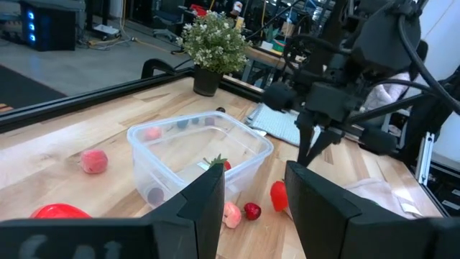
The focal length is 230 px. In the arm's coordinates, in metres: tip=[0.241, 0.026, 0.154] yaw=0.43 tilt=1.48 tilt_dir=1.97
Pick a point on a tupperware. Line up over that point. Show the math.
Tupperware: pixel (198, 155)
Where the gripper would land: below the picture
Gap right in the picture ≈ -0.021 m
Gap up in the picture ≈ 0.249 m
Picture right, in the arm's axes = (cos(yaw), sin(yaw)) = (cos(0.43), sin(0.43)) = (0.909, 0.417)
Picture up, in the arm's axes = (-sin(yaw), cos(yaw)) = (-0.417, 0.909)
Move = gap right × picture right + gap up × picture up = -0.021 × (0.909, 0.417) + 0.249 × (-0.417, 0.909) = (-0.123, 0.218) m
Target = tip + move = (0.241, 0.026) + (-0.123, 0.218) = (0.118, 0.244) m
Distance to move = √((-0.123)² + 0.218²) = 0.250 m
Lined up before moving (within 0.02 m)? 0.250 ≥ 0.02, so no
